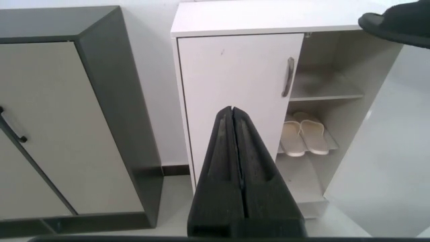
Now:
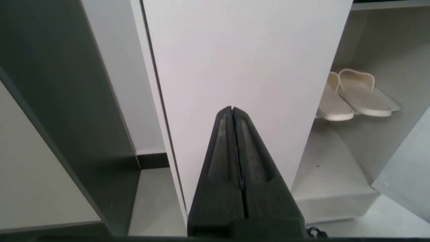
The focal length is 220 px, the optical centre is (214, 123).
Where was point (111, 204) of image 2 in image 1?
[149, 201]
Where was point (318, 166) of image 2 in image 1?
[290, 181]
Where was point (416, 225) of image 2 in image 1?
[356, 227]
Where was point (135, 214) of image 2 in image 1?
[161, 209]
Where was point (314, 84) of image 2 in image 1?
[273, 141]
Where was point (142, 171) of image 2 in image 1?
[164, 177]
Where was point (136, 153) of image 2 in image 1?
[161, 164]
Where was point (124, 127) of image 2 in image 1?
[155, 147]
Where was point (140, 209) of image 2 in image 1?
[164, 205]
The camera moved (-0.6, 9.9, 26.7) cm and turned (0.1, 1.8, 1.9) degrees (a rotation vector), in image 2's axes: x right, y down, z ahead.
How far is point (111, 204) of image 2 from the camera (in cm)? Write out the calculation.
In image 1: (149, 201)
Lens distortion: small
Without the rotation = (149, 201) rotated by (-0.1, -1.8, -1.9) degrees = (144, 204)
Parallax in x = 144 - 111 = 33 px
Pixels from centre = 144 - 214 = -70 px
Depth = (focal length · move right - pixels from centre · move ahead) / parallax = (220 · (-0.6) - (-70) · 26.7) / 33 = (-132 - (-1869)) / 33 = 1737 / 33 = 52.6 cm
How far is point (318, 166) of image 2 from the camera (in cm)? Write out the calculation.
In image 1: (290, 181)
Lens distortion: small
Without the rotation = (290, 181) rotated by (-0.1, -1.8, -1.9) degrees = (284, 178)
Parallax in x = 284 - 318 = -34 px
Pixels from centre = 284 - 214 = 70 px
Depth = (focal length · move right - pixels from centre · move ahead) / parallax = (220 · (-0.6) - 70 · 26.7) / (-34) = (-132 - 1869) / (-34) = -2001 / (-34) = 58.9 cm
